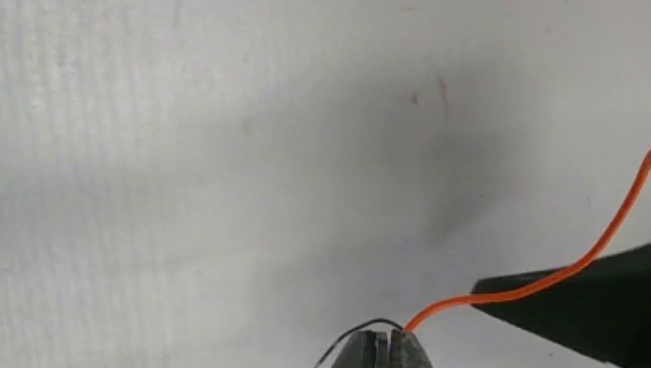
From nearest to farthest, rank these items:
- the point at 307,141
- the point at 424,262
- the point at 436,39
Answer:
the point at 307,141
the point at 436,39
the point at 424,262

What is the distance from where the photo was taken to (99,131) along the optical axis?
232 millimetres

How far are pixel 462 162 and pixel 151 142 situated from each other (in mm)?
143

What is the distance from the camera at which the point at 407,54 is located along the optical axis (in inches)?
11.49

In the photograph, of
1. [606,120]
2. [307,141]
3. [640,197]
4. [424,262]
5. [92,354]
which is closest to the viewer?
[92,354]

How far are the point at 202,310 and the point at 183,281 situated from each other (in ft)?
0.048

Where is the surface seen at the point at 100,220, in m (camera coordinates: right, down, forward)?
(-0.073, 0.012, 0.238)

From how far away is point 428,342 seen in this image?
33.3 cm

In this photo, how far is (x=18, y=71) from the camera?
21.7 centimetres

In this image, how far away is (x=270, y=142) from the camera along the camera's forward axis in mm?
266

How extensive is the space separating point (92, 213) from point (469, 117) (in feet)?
0.546

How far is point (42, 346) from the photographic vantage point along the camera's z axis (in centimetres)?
23.5

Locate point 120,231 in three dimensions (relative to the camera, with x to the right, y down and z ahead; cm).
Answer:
(-6.8, 1.6, 24.2)

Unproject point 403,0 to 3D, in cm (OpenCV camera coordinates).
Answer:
(3.2, -7.2, 28.6)

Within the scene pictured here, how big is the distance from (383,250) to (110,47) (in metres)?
0.138

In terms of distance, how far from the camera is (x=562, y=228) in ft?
1.214

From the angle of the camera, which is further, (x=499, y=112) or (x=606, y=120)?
(x=606, y=120)

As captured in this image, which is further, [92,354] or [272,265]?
[272,265]

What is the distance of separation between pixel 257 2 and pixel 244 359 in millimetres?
134

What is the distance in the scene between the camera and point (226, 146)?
0.257 meters

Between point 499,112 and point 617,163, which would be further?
point 617,163

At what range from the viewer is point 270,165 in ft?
0.878
